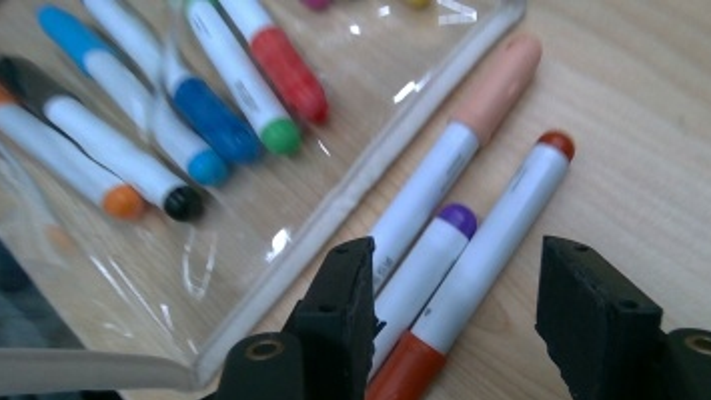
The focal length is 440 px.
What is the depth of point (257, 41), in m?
0.181
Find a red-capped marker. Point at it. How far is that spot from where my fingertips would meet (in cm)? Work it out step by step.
Where the fingertips would meet: at (454, 265), depth ~ 11.2 cm
Red-capped marker: at (413, 365), depth ~ 14.2 cm
Forward = object depth - fingertip depth = 14.2 - 11.2 = 3.0 cm
Right of the fingertips ~ -1.1 cm
Down from the fingertips ~ 3.4 cm
Total distance = sqrt(forward**2 + right**2 + down**2) = sqrt(3.0**2 + (-1.1)**2 + 3.4**2) = 4.7 cm
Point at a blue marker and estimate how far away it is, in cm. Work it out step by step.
Location: (79, 43)
Edges: (120, 106), (143, 84)
Apparent span = sqrt((143 - 120)**2 + (106 - 84)**2) = 32 px
Actual span ~ 1.4 cm
Distance = focal length * actual span / apparent span = 440 * 1.4 / 32 = 19.2 cm
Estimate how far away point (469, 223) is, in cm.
15.3
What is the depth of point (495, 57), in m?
0.169
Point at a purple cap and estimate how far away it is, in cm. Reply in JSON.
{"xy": [453, 215], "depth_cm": 15.3}
